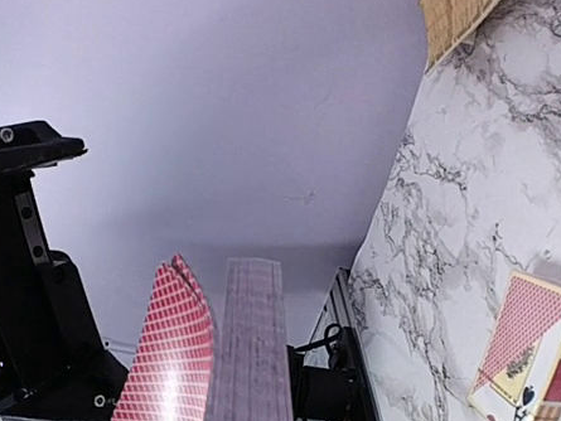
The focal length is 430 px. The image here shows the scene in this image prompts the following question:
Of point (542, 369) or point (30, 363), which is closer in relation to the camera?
point (30, 363)

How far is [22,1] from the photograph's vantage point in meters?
0.458

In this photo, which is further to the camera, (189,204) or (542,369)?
(189,204)

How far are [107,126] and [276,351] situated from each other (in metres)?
0.541

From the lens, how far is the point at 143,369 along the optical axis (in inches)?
5.15

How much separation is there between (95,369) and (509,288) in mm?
242

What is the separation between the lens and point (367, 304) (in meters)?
0.517

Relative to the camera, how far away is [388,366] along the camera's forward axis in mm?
418

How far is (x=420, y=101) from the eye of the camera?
0.490 metres

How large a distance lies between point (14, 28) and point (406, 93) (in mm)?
531

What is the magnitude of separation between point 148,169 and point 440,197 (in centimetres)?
38.7

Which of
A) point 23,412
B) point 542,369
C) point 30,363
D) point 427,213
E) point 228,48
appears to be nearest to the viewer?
point 23,412

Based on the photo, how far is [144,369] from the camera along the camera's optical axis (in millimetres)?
131

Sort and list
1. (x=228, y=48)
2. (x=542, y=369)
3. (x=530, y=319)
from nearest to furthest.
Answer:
(x=542, y=369) < (x=530, y=319) < (x=228, y=48)

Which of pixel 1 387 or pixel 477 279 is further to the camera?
pixel 477 279

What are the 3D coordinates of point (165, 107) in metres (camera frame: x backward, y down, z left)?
(-0.544, -0.136, 0.148)

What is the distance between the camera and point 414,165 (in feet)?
1.566

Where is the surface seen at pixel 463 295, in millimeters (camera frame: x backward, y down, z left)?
(-325, 66, -148)

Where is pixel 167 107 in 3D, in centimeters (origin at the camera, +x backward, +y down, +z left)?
(-54.5, -13.6, 14.6)

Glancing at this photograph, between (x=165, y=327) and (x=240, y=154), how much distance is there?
471mm

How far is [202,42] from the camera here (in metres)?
0.507

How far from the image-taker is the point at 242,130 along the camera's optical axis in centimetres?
56.5

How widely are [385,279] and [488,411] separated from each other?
0.264 m
